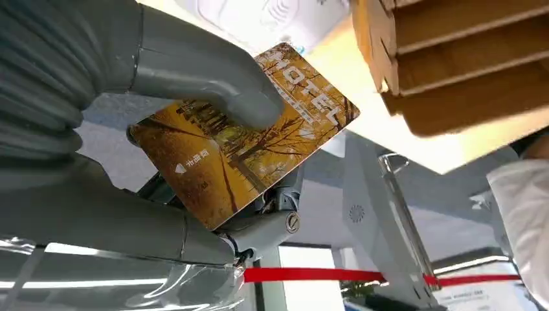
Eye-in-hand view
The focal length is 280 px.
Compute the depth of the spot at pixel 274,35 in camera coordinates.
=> 22.8cm
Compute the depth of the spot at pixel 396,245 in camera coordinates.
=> 120.4cm
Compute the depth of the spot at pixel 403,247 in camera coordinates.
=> 121.5cm
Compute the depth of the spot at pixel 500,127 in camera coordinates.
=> 46.6cm
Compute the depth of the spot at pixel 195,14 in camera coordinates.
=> 21.2cm
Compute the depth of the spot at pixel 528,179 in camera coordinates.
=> 61.7cm
